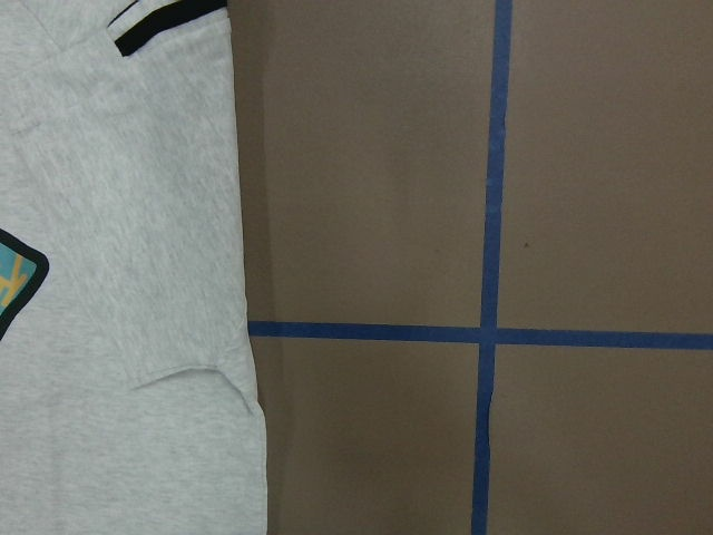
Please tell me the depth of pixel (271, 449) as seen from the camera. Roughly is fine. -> 33 cm
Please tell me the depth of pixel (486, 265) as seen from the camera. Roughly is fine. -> 32 cm
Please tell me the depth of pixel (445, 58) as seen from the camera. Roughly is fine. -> 31 cm
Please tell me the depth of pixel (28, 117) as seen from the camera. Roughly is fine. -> 32 cm
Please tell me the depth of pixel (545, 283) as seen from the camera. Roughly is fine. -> 32 cm
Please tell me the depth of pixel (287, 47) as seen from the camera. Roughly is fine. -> 32 cm
